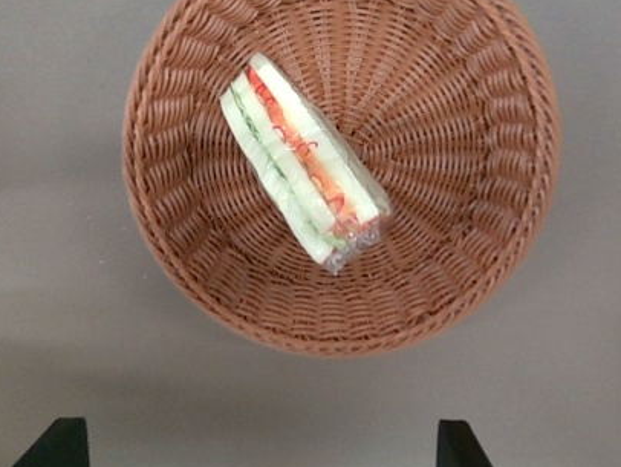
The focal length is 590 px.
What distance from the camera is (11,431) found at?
537mm

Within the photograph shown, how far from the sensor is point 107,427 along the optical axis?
0.54 meters

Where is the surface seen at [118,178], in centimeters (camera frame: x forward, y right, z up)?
(46.0, -14.9, 4.3)

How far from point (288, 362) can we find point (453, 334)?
14.4 centimetres

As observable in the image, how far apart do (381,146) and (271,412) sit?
26.0cm

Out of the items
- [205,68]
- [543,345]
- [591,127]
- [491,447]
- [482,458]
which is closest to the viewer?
[482,458]

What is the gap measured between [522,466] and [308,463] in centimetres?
20.1

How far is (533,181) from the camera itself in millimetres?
401

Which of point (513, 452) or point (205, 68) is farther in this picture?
point (513, 452)

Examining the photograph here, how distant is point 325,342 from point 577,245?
0.724 ft

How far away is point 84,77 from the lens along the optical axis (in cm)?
43.5

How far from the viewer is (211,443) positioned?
1.780ft

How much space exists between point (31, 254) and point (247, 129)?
22.3 cm

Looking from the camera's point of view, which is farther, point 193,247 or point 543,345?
point 543,345

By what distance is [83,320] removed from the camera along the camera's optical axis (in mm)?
500

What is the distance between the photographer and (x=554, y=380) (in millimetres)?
521

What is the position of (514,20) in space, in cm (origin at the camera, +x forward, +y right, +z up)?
(36.6, 12.6, 13.1)

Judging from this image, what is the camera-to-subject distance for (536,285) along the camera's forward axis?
0.49 meters

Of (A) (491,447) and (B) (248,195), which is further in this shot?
(A) (491,447)

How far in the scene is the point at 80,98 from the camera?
440 mm

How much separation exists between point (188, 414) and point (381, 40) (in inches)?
14.04

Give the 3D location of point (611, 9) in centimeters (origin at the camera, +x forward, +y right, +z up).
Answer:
(42.1, 21.4, 15.9)

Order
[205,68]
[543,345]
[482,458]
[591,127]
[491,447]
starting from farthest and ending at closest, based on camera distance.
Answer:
[491,447] > [543,345] > [591,127] > [205,68] > [482,458]
